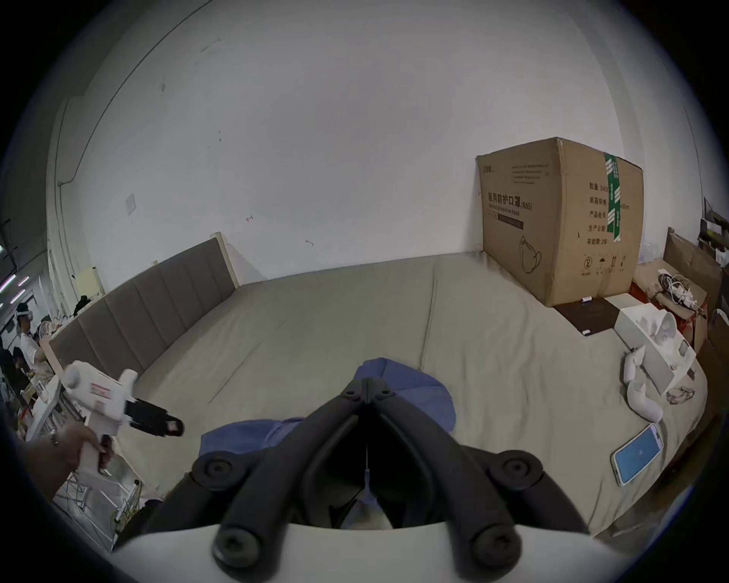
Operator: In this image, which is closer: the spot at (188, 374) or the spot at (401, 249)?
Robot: Comparing how far the spot at (188, 374) and the spot at (401, 249) are from the camera, the nearer is the spot at (188, 374).
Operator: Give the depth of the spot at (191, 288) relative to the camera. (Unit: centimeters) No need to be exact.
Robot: Seen from the camera, the spot at (191, 288) lies at a depth of 88 centimeters.
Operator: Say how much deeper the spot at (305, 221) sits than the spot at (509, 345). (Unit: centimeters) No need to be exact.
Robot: The depth gap between the spot at (509, 345) and the farther spot at (305, 221) is 66 centimeters.
